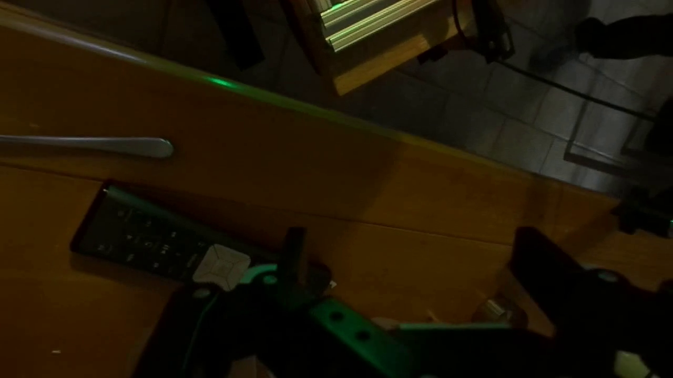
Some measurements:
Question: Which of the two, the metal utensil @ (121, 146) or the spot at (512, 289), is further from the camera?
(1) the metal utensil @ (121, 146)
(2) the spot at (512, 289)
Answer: 2

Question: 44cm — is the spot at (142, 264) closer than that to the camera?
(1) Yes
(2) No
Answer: 1

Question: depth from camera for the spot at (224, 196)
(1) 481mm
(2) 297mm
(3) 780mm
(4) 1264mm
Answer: 2

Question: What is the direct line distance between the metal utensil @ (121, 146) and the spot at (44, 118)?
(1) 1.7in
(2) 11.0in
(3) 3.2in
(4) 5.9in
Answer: 1

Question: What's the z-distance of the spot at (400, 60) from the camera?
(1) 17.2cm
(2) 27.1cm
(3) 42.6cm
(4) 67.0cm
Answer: 3

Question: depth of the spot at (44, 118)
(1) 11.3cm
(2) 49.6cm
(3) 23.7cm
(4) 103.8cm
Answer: 3

